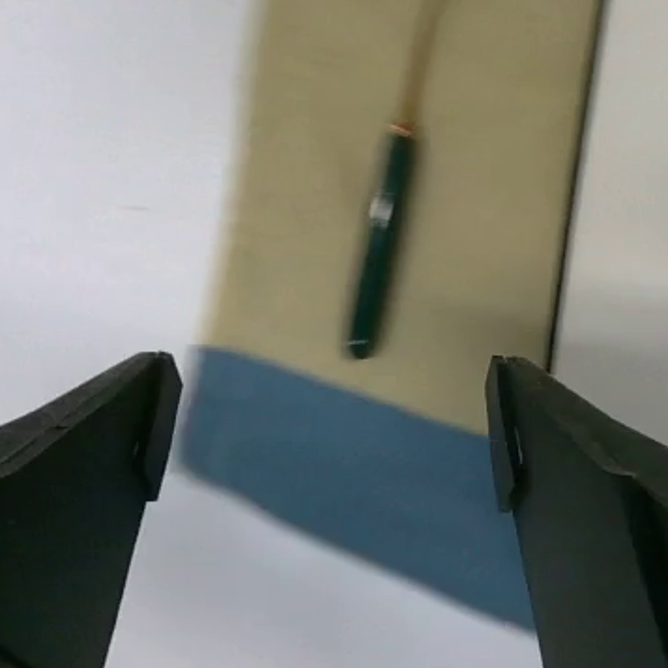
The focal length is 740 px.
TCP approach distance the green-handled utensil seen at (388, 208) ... 4 inches
